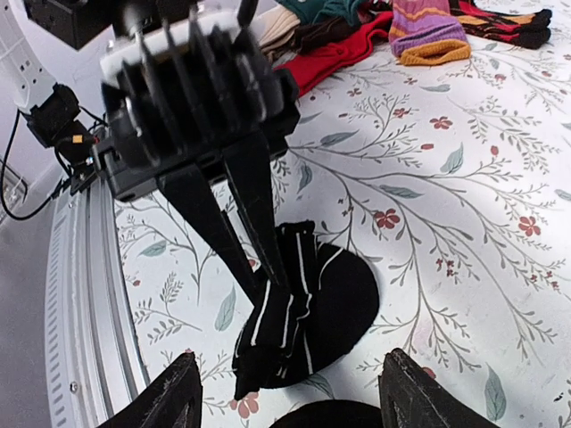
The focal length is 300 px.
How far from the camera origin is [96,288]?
0.24m

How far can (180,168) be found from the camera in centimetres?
11.7

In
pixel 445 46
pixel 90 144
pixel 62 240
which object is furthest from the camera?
pixel 90 144

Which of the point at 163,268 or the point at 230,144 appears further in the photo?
the point at 163,268

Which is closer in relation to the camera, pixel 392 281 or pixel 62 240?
pixel 392 281

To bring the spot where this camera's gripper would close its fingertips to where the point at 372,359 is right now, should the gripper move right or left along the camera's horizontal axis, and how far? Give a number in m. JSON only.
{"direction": "right", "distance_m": 0.040}

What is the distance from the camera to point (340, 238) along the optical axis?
0.18 metres

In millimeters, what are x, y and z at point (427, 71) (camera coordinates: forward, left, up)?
(246, -133, 133)

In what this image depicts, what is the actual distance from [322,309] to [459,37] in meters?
0.28

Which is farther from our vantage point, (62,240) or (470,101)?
(62,240)

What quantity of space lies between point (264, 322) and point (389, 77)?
0.25 metres

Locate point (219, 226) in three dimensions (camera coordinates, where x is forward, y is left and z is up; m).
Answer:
(0.126, 0.028, -0.006)

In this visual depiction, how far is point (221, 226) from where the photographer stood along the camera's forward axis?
0.13 m

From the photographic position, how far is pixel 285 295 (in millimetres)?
134

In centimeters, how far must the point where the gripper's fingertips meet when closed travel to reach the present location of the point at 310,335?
4.8

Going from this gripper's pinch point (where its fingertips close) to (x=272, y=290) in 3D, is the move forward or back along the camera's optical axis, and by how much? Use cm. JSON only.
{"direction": "forward", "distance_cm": 4.2}

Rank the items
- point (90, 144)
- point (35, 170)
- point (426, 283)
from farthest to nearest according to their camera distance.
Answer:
point (35, 170) > point (90, 144) > point (426, 283)

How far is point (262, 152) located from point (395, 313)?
101mm

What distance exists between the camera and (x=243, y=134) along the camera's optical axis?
12.2 centimetres

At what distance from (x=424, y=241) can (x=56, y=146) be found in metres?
0.50

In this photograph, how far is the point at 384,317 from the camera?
0.463 ft

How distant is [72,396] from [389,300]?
0.25 m

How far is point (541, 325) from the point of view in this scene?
104mm

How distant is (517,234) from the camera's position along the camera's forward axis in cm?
13.5

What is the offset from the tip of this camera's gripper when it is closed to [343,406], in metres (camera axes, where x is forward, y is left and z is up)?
(0.025, -0.025, -0.037)

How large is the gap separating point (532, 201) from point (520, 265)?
0.04 m

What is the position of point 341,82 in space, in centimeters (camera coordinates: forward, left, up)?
(28.3, -5.4, 13.0)
